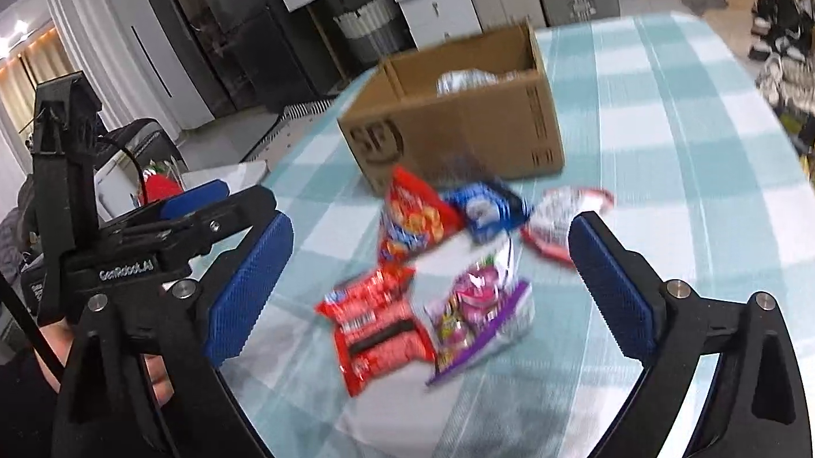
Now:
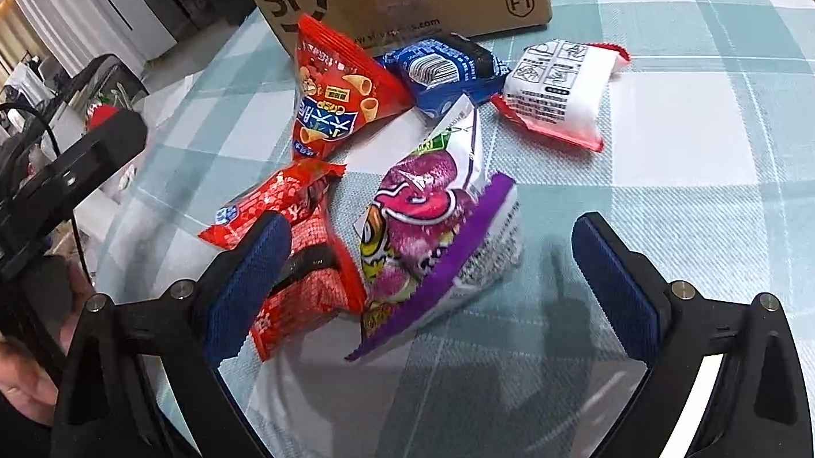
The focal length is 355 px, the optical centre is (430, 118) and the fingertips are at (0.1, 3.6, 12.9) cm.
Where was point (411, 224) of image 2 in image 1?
[473, 305]
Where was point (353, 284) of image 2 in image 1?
[426, 341]
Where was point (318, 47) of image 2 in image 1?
[406, 189]
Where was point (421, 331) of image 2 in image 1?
[470, 369]
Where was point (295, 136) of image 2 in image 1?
[383, 247]
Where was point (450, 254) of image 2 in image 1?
[494, 320]
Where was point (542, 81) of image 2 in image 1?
[553, 219]
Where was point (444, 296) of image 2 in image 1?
[490, 342]
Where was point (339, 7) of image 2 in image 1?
[413, 154]
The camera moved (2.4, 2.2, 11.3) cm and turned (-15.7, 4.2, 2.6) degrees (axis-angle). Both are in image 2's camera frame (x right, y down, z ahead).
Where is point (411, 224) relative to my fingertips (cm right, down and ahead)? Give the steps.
In image 1: (473, 305)
Lens distortion: too large to triangulate
Estimated depth ≈ 12.7 cm
Right of the camera = (x - centre x) × depth / focal length = (411 - 430) × 12.7 / 355 = -0.7 cm
Down from the camera = (y - centre y) × depth / focal length = (224 - 118) × 12.7 / 355 = 3.8 cm
From the fingertips = (right, down, depth) - fingertips = (-0.7, 3.8, 12.7) - (0.1, 3.6, 12.9) = (-0.8, 0.2, -0.2) cm
Would closing now pinch that exact spot? yes
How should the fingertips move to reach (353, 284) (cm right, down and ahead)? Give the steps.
In image 1: (426, 341)
Lens distortion: too large to triangulate
Estimated depth ≈ 15.5 cm
Right of the camera ≈ -3.7 cm
Down from the camera ≈ 8.0 cm
From the fingertips = (right, down, depth) - fingertips = (-3.7, 8.0, 15.5) - (0.1, 3.6, 12.9) = (-3.8, 4.4, 2.6) cm
Would closing now pinch that exact spot? no
